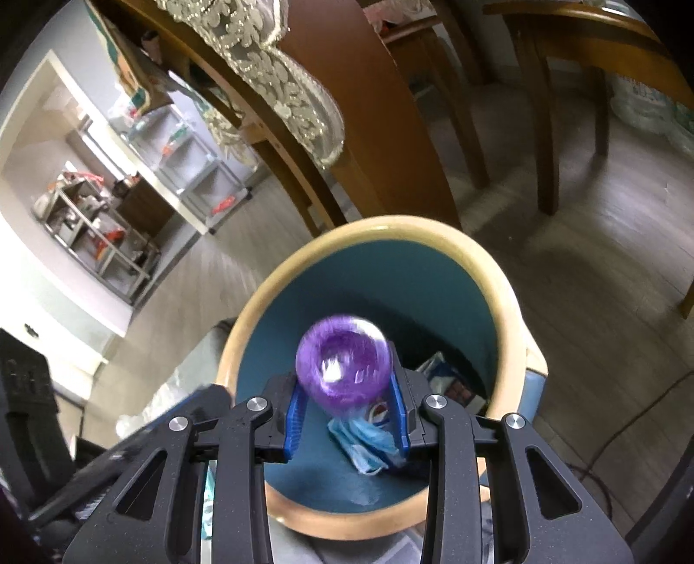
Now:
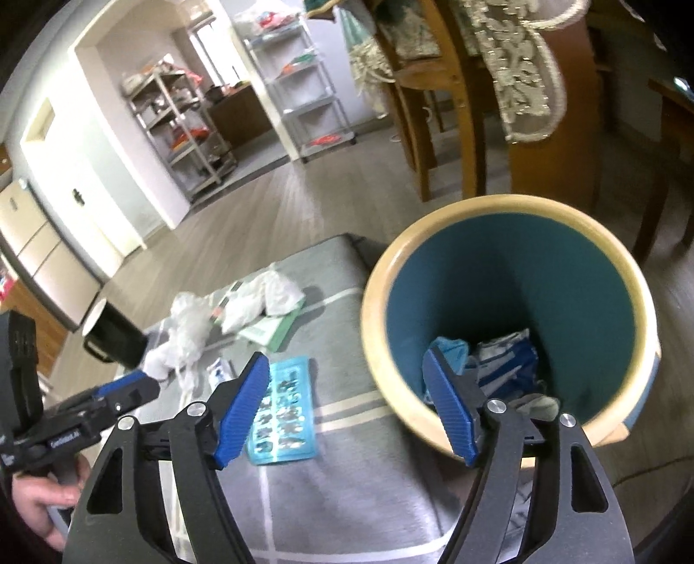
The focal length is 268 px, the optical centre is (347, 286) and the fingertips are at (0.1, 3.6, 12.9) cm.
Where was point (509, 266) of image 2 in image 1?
[369, 298]
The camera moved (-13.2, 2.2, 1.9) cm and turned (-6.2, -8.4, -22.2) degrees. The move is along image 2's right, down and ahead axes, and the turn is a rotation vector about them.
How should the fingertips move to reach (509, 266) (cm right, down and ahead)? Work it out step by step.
Match in image 1: (369, 298)
Lens distortion: too large to triangulate
Depth by eye ≈ 28.8 cm
Right of the camera ≈ 20.0 cm
Down from the camera ≈ -2.5 cm
From the fingertips = (right, down, depth) - fingertips = (20.0, -2.5, 28.8) - (0.1, 3.6, 12.9) = (19.9, -6.1, 15.9) cm
If I closed now, would that point be between the fingertips? no
